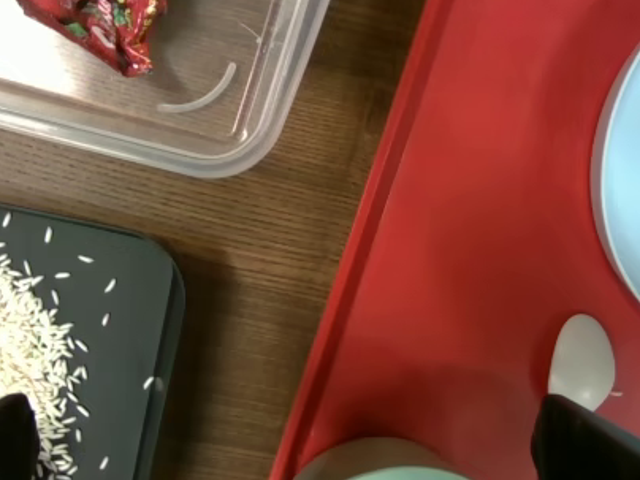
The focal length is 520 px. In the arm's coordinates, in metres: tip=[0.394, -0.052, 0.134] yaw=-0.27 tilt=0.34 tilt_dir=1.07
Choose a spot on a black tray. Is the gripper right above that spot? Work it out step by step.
Black tray: at (132, 355)
Spot straight below the gripper: (261, 274)
Gap right in the picture ≈ -0.060 m
Gap up in the picture ≈ -0.036 m
Picture right, in the arm's axes = (cos(yaw), sin(yaw)) = (cos(-0.27), sin(-0.27)) = (0.964, -0.267)
Picture up, in the arm's axes = (-sin(yaw), cos(yaw)) = (0.267, 0.964)
Move = gap right × picture right + gap up × picture up = -0.060 × (0.964, -0.267) + (-0.036) × (0.267, 0.964) = (-0.067, -0.019) m
Target = tip + move = (0.394, -0.052) + (-0.067, -0.019) = (0.327, -0.071) m
Length of the move = √((-0.067)² + (-0.019)²) = 0.070 m
Lined up (within 0.02 m)? 0.070 ≥ 0.02, so no
